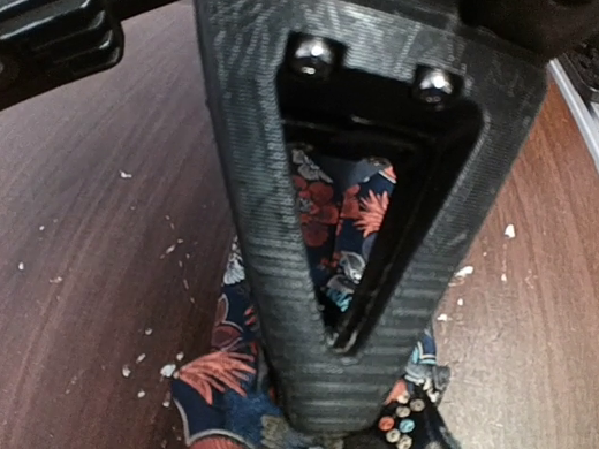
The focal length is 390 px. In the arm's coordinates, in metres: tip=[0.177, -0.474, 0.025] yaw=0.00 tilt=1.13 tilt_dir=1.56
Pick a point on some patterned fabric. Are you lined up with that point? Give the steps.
Patterned fabric: pixel (244, 447)
Spot straight below the gripper: (334, 426)
Error right in the image ≈ -0.018 m
Error up in the image ≈ -0.011 m
Image right, in the arm's axes = (cos(yaw), sin(yaw)) = (cos(0.00), sin(0.00)) = (1.000, 0.000)
Image up, in the arm's axes = (-sin(yaw), cos(yaw)) = (0.000, 1.000)
Move = error right · image right + error up · image up = -0.018 · (1.000, 0.000) + (-0.011) · (0.000, 1.000) = (-0.018, -0.011) m
Target = tip + move = (0.177, -0.474) + (-0.018, -0.011) = (0.159, -0.485) m
Length of the move = √((-0.018)² + (-0.011)²) = 0.021 m
Lined up (within 0.02 m)? 0.021 ≥ 0.02, so no
